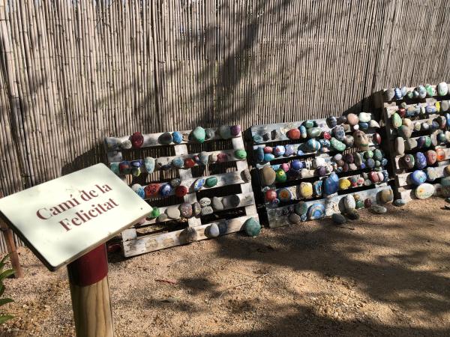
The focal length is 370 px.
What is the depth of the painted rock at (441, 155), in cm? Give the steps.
Edges: (440, 148), (440, 161)
Real size ≈ 15.9 cm
Size in pixels = 161 − 148 = 13 px
Depth = focal length × real size / size in pixels = 370 × 15.9 / 13 = 452.5 cm
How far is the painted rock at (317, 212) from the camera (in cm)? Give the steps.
Edges: (308, 211), (325, 211)
Real size ≈ 17.4 cm
Size in pixels = 325 − 308 = 17 px
Depth = focal length × real size / size in pixels = 370 × 17.4 / 17 = 378.7 cm
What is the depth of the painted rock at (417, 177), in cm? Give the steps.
Edges: (410, 177), (427, 177)
Real size ≈ 19.4 cm
Size in pixels = 427 − 410 = 17 px
Depth = focal length × real size / size in pixels = 370 × 19.4 / 17 = 422.2 cm
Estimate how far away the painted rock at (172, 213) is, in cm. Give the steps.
Edges: (166, 212), (180, 212)
Real size ≈ 12.7 cm
Size in pixels = 180 − 166 = 14 px
Depth = focal length × real size / size in pixels = 370 × 12.7 / 14 = 335.6 cm
